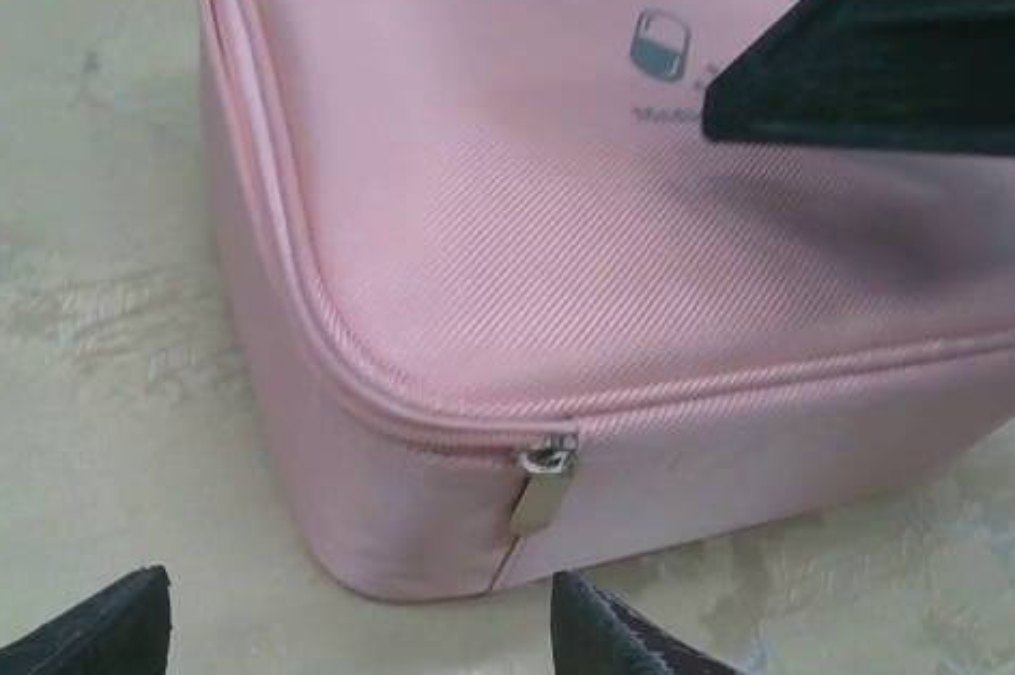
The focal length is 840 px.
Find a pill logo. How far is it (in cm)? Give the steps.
Location: (659, 52)
Edges: (632, 40), (687, 51)
Apparent size = sqrt((687 - 632)^2 + (51 - 40)^2) = 56 px
Real size: about 1.7 cm
Depth = focal length * real size / apparent size = 840 * 1.7 / 56 = 25.5 cm
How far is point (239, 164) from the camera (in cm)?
20.5
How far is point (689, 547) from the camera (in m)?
0.267
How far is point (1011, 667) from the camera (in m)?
0.260
